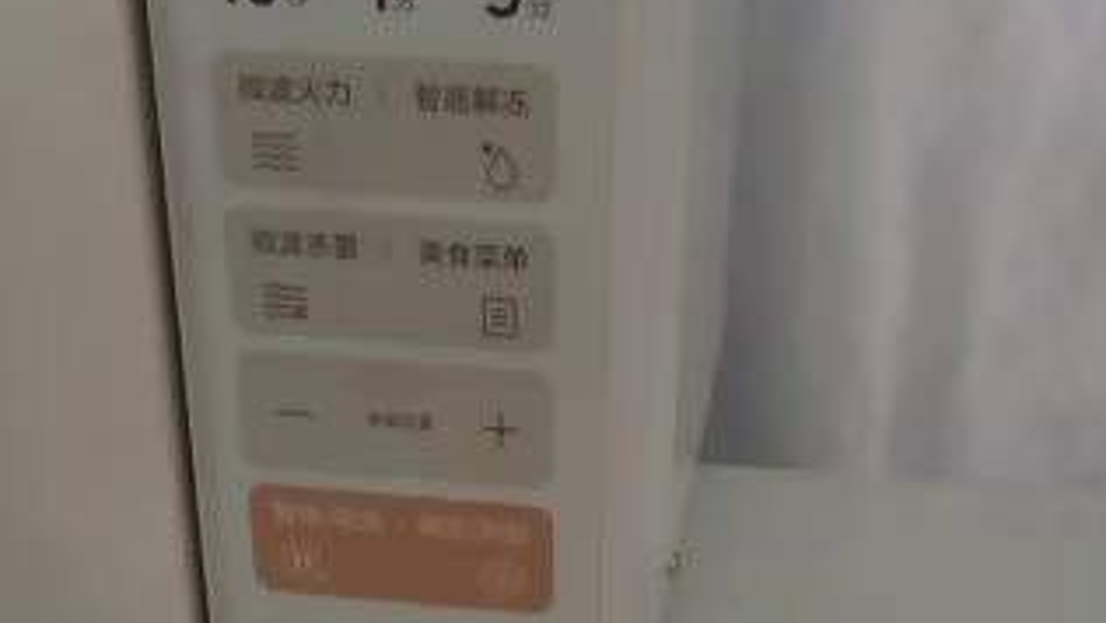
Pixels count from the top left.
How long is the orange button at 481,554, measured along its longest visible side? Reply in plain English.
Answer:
At full length, the orange button at 481,554 measures close to 5.7 centimeters.
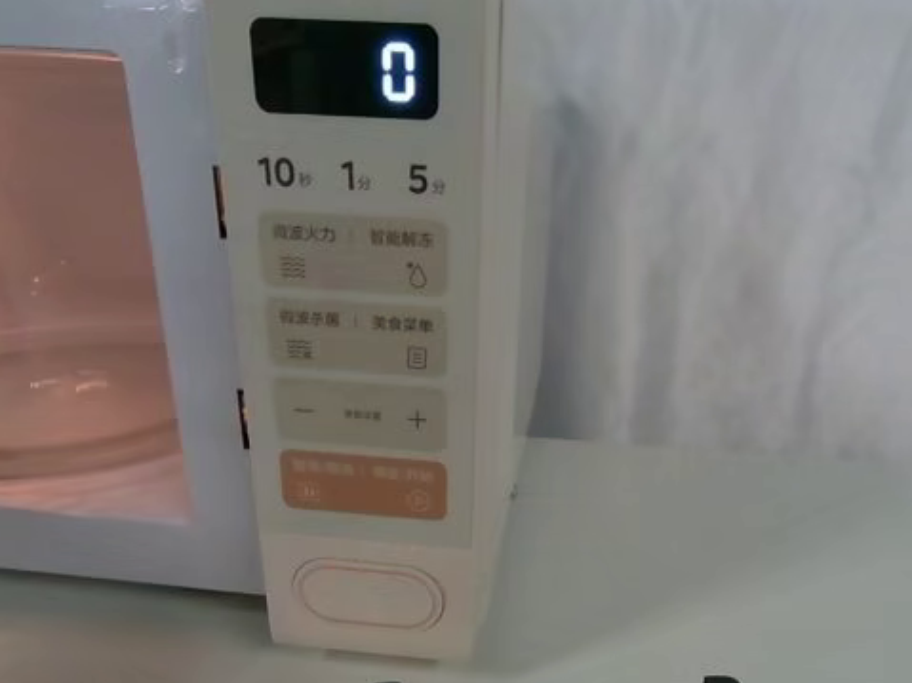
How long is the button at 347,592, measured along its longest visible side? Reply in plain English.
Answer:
At full length, the button at 347,592 measures close to 5.6 centimeters.
